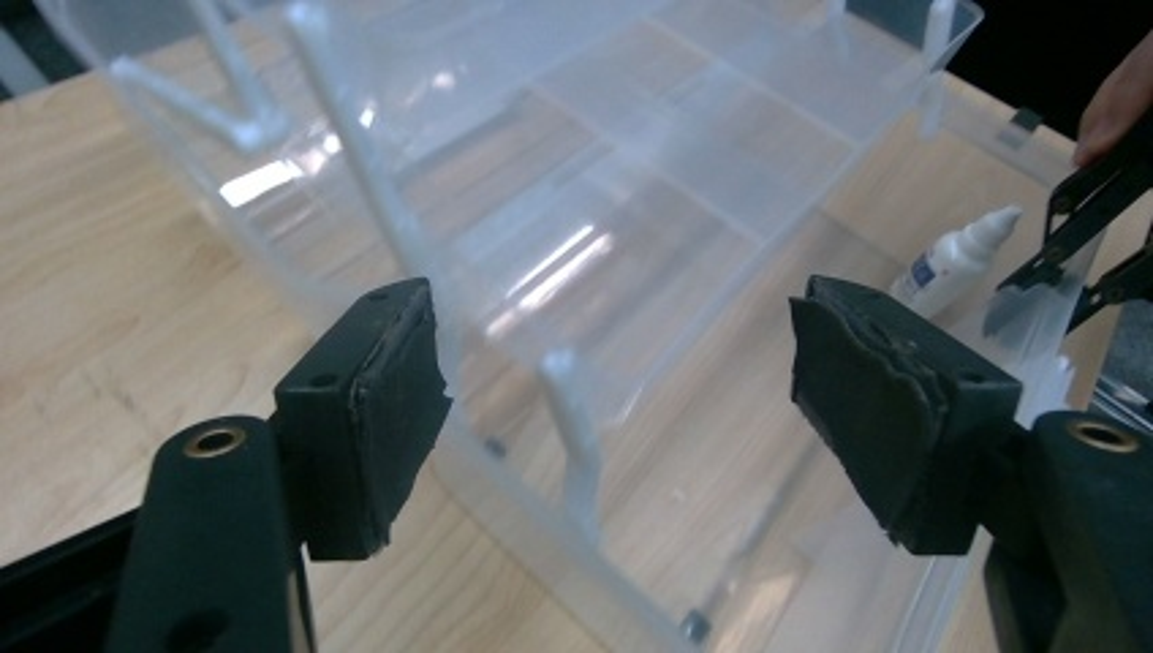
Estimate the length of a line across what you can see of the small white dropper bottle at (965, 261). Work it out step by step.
True size ≈ 3.0 cm
Endpoints: (942, 238), (981, 277)
Size in pixels = √((981 - 942)² + (277 - 238)²) = 55 px
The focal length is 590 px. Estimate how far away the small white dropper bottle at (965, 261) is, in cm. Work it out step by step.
Distance = focal length · true size / size in pixels = 590 · 3.0 / 55 = 32.2 cm
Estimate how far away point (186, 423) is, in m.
0.266
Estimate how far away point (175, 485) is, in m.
0.063
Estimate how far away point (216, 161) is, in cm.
34.8
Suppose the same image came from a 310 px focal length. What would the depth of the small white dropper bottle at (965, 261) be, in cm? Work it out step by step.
Distance = focal length · true size / size in pixels = 310 · 3.0 / 55 = 16.9 cm
